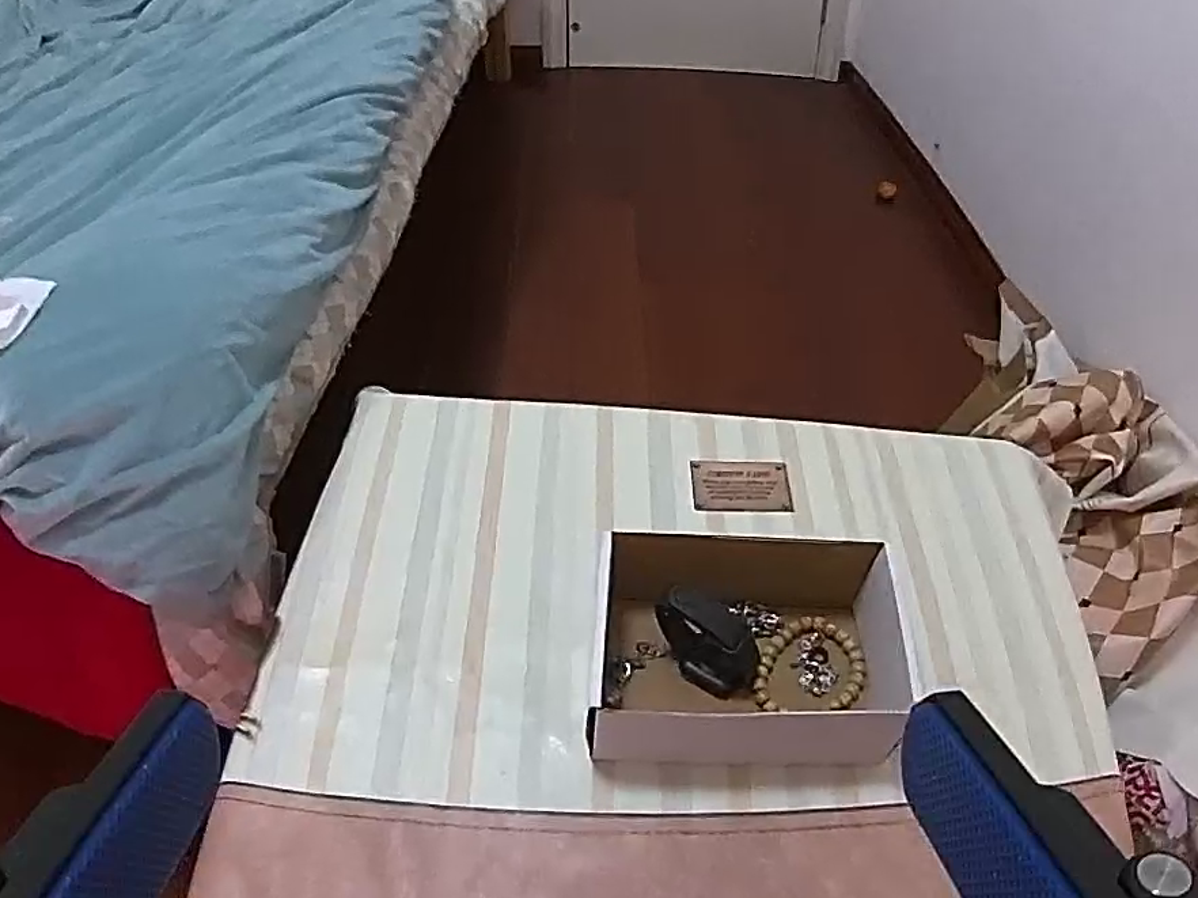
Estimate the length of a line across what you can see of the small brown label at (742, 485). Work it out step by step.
True size ≈ 7.5 cm
Edge pixels: (693, 485), (789, 485)
Size in the image = 789 − 693 = 96 px
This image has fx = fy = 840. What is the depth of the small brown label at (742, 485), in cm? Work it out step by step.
Depth = focal length × true size ÷ size in the image = 840 × 7.5 ÷ 96 = 65.6 cm
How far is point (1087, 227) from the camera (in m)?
1.158
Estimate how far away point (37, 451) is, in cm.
47.6
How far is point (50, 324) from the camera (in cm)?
51.0
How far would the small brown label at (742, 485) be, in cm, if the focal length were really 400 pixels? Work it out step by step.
Depth = focal length × true size ÷ size in the image = 400 × 7.5 ÷ 96 = 31.2 cm
